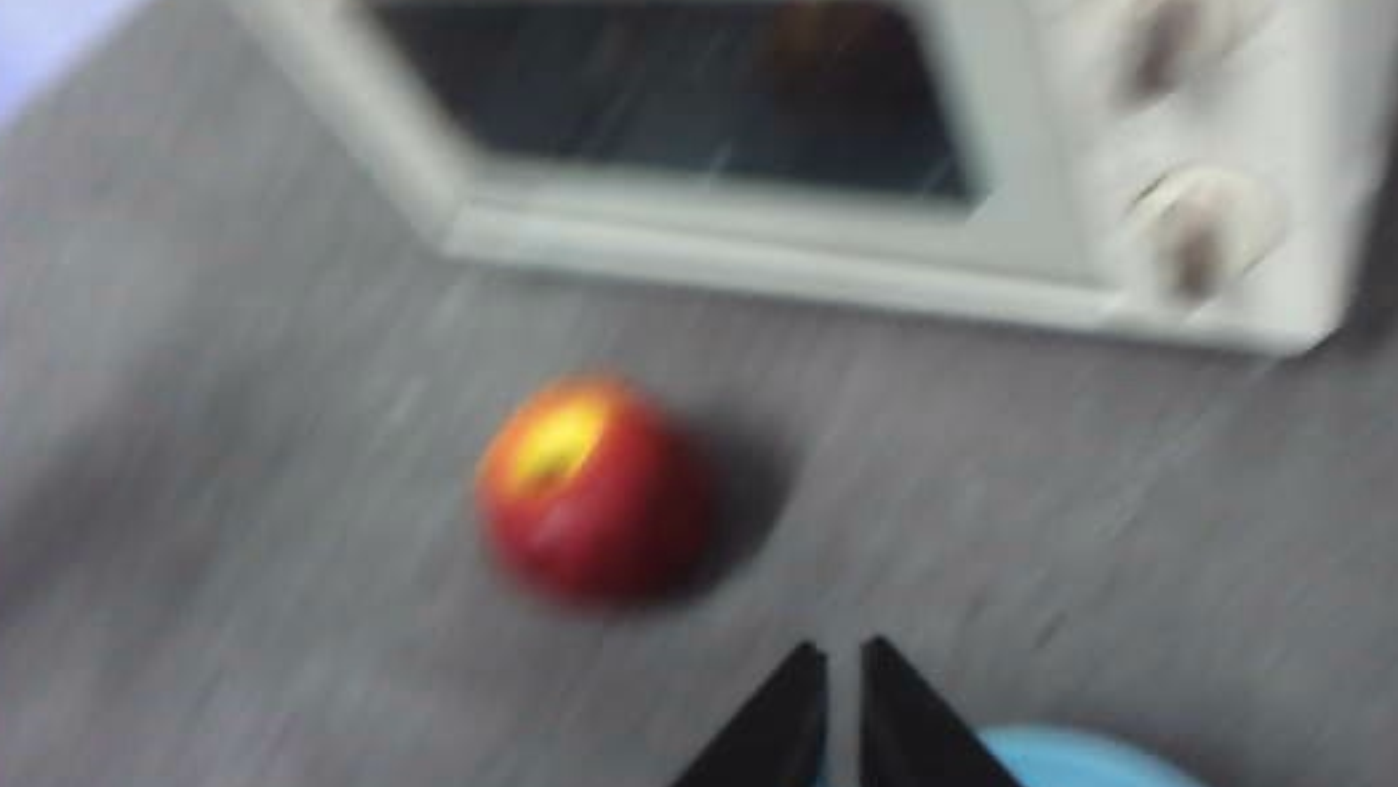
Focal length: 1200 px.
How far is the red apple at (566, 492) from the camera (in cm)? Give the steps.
Actual size ≈ 7.3 cm
Opposite edges: (476, 492), (711, 492)
Apparent size = 711 − 476 = 235 px
Distance from the camera = focal length × actual size ÷ apparent size = 1200 × 7.3 ÷ 235 = 37.3 cm
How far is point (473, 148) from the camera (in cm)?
47.6
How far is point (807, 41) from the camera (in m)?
0.347
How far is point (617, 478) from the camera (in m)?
0.365
